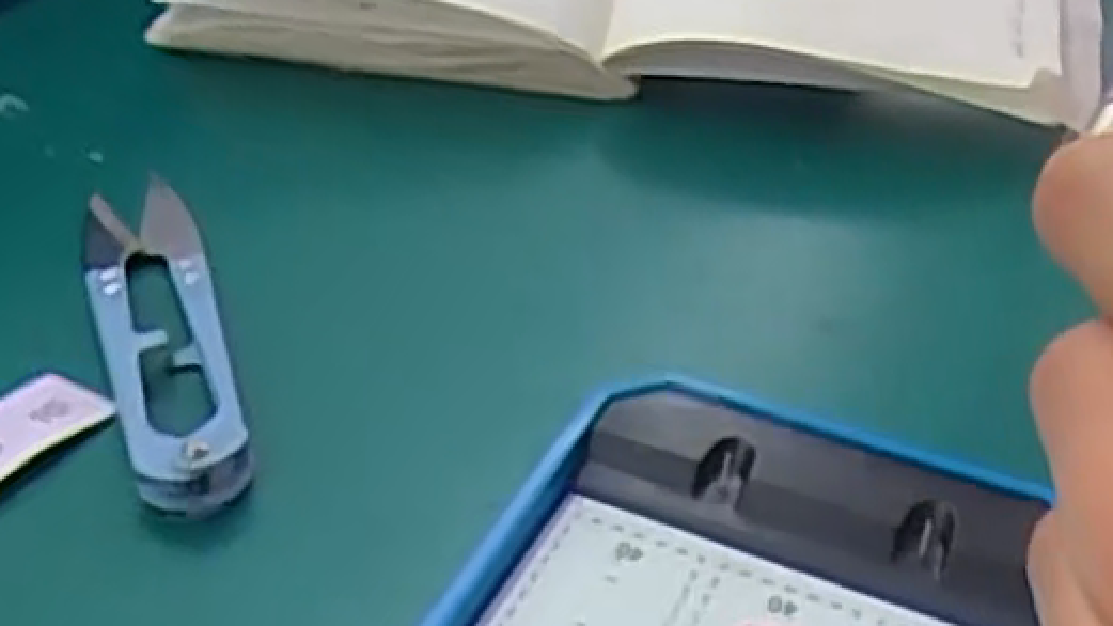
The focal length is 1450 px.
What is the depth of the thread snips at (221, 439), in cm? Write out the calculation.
Edges: (150, 179), (231, 502)
Actual size ≈ 6.4 cm
Size in the image = sqrt((231 - 150)^2 + (502 - 179)^2) = 333 px
Depth = focal length * actual size / size in the image = 1450 * 6.4 / 333 = 27.9 cm
